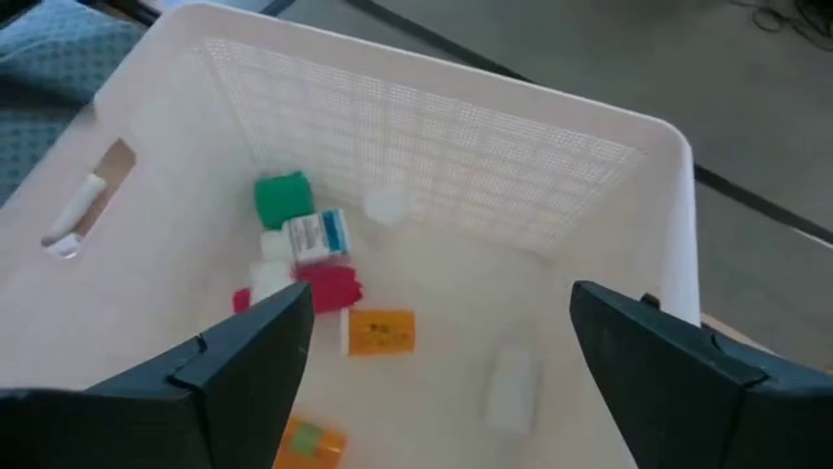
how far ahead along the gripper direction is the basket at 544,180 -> It's 253 mm.
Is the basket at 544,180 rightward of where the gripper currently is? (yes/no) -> yes
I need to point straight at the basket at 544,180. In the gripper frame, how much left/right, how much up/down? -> Go 99 mm to the right and 27 mm down.
